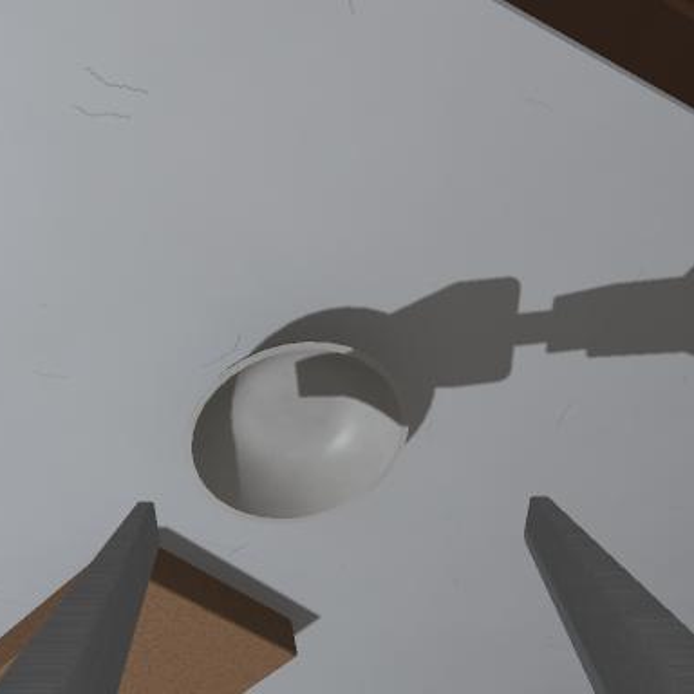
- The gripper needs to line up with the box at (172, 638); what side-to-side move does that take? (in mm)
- Lining my fingers up with the box at (172, 638) takes a sideways move of 71 mm to the left.
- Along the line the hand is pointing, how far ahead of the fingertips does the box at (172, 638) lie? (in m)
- In the pointing direction, the distance still to close between the jaws and the box at (172, 638) is 0.061 m.
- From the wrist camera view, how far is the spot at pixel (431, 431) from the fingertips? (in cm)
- Distance from the claw tips to the spot at pixel (431, 431) is estimated at 11.2 cm.
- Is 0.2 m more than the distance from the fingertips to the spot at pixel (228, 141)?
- Yes
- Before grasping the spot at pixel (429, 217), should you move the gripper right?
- Yes
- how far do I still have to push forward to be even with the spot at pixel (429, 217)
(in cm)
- The gripper's remaining advance to be level with the spot at pixel (429, 217) is 8.1 cm.
